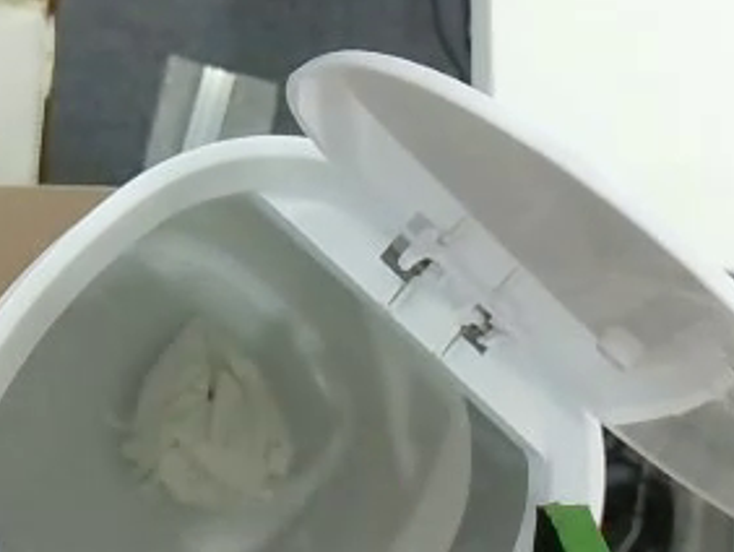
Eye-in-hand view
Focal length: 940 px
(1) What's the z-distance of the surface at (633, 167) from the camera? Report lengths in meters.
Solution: 0.398 meters or so.
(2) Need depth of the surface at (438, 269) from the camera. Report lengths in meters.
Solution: Around 0.188 meters.
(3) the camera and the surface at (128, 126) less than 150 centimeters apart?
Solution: Yes
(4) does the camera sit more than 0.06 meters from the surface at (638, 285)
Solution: Yes
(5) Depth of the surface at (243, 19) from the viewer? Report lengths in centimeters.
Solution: I'd say 125.1 centimeters.
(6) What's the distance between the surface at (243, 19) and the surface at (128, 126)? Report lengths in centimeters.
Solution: About 22.2 centimeters apart.
